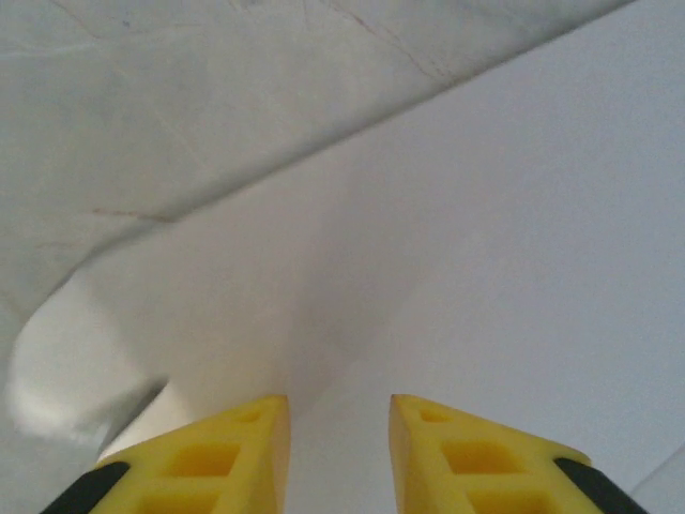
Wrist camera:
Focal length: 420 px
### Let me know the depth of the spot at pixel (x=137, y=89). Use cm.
7.4

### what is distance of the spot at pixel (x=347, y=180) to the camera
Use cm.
9.7

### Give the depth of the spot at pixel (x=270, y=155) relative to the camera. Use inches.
3.5

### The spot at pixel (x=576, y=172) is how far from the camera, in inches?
5.2

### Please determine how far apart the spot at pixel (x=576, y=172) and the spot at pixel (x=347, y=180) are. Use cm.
8.1

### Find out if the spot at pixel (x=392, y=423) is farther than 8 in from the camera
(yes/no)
no

